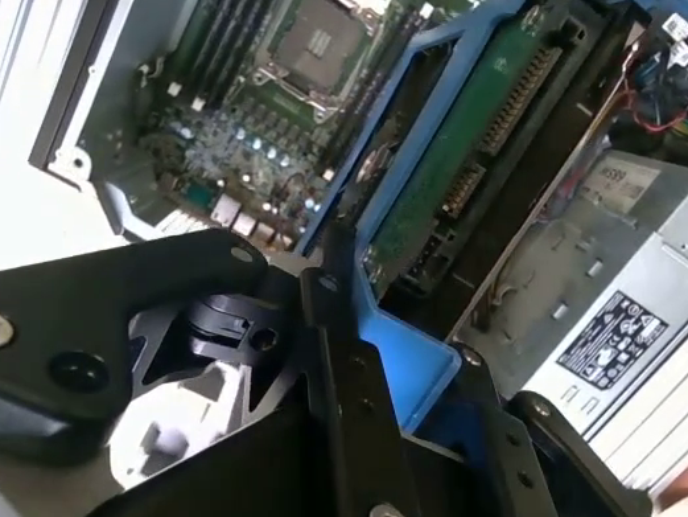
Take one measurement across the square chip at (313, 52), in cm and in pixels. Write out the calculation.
Real size ≈ 6.2 cm
Opposite edges: (297, 77), (342, 9)
Size in pixels = sqrt((342 - 297)^2 + (77 - 9)^2) = 82 px
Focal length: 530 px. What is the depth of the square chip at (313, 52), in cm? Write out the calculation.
Depth = focal length * real size / size in pixels = 530 * 6.2 / 82 = 40.1 cm
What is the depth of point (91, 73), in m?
0.289
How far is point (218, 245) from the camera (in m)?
0.111
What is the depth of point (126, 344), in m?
0.076
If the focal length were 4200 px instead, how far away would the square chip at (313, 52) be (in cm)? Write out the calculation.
Depth = focal length * real size / size in pixels = 4200 * 6.2 / 82 = 317.6 cm
